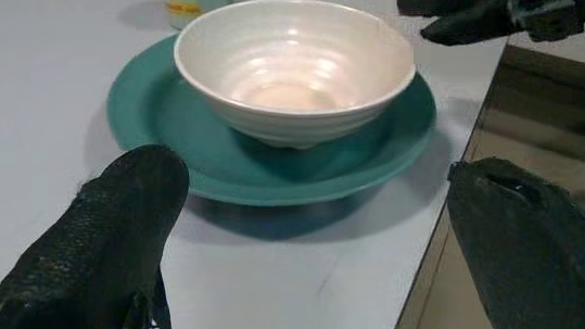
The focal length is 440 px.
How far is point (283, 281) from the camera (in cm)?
22.4
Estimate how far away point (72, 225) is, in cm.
6.5
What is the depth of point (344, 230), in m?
0.25
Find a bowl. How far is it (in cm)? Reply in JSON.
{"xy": [297, 73], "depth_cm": 33.3}
